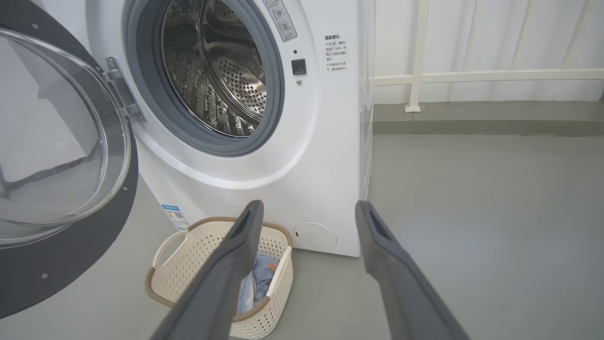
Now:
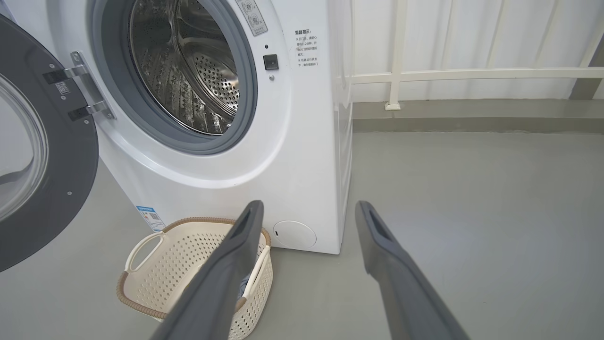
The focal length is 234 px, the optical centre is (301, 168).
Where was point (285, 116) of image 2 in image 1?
[310, 119]
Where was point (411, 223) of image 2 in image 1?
[433, 228]
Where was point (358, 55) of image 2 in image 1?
[378, 57]
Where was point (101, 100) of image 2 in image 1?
[133, 103]
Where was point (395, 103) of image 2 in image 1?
[415, 105]
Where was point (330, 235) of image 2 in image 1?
[350, 238]
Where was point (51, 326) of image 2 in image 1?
[79, 318]
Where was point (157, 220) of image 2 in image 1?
[181, 218]
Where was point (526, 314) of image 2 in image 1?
[554, 323]
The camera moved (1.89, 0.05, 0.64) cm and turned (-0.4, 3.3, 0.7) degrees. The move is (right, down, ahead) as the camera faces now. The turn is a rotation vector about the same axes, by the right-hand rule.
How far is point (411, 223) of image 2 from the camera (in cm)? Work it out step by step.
Same point in image 1: (433, 228)
Lens distortion: small
Without the rotation = (433, 228) rotated by (0.4, -3.3, -0.7) degrees = (416, 223)
Shift in x = 416 - 411 = 5 px, too small to triangulate
Estimated depth: about 61.9 cm
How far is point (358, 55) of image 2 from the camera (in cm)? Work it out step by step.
Same point in image 1: (378, 57)
Lens distortion: small
Without the rotation = (378, 57) rotated by (0.4, -3.3, -0.7) degrees = (362, 56)
Shift in x = 362 - 358 = 4 px, too small to triangulate
Estimated depth: about 103.5 cm
